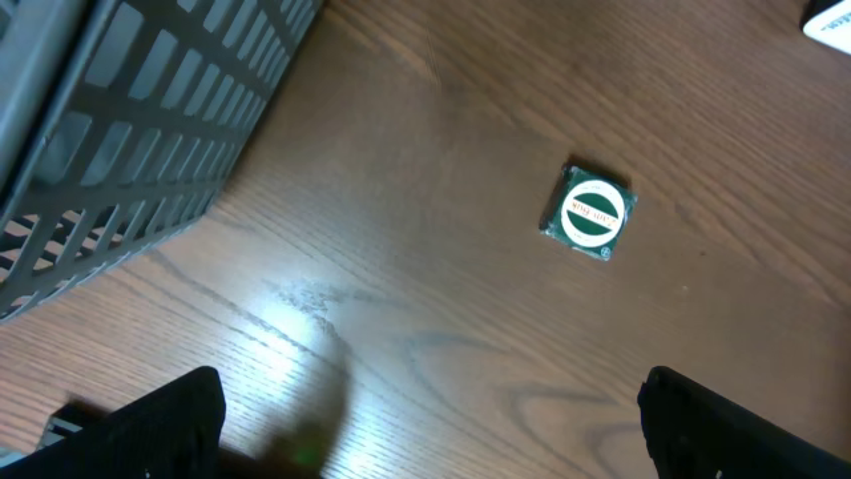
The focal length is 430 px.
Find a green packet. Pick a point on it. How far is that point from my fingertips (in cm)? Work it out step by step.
Where the fingertips would meet: at (424, 393), depth ≈ 9.5 cm
Green packet: at (587, 217), depth ≈ 36.2 cm
Forward = object depth - fingertip depth = 36.2 - 9.5 = 26.7 cm
Right of the fingertips ≈ 13.4 cm
Down from the fingertips ≈ -5.3 cm
Distance = √(forward² + right² + down²) = √(26.7² + 13.4² + (-5.3)²) = 30.3 cm
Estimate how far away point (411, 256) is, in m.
0.382
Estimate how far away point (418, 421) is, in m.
0.401
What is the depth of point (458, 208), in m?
0.380
